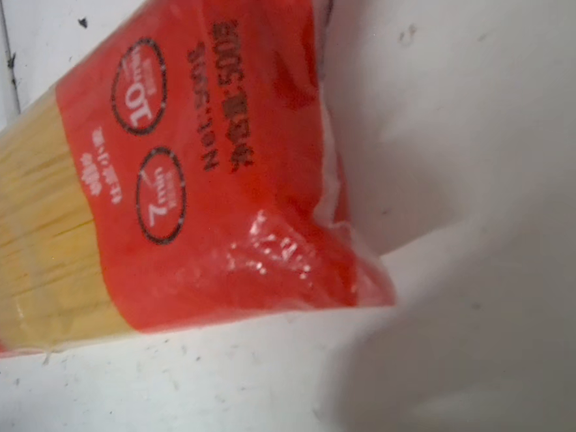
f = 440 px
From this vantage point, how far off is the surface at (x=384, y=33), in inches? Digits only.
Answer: 3.8
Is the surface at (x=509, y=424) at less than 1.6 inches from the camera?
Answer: Nope.
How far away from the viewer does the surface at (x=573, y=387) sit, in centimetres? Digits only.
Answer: 7.6
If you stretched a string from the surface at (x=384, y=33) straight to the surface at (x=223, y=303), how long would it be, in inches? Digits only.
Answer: 2.6
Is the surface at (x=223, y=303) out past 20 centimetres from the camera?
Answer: Nope.
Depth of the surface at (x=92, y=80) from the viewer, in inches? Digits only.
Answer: 4.6
